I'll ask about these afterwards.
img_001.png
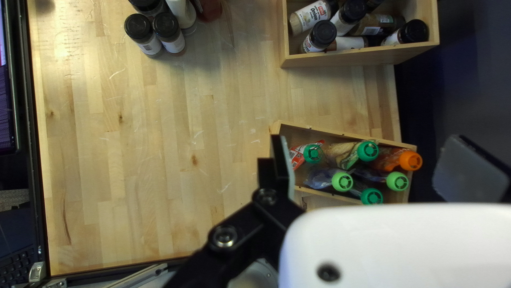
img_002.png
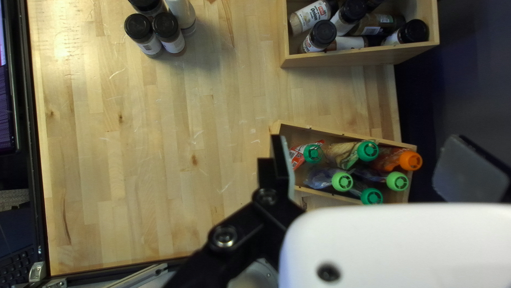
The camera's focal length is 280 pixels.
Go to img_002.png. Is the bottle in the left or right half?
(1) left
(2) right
1

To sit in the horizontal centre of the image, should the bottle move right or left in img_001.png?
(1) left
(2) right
2

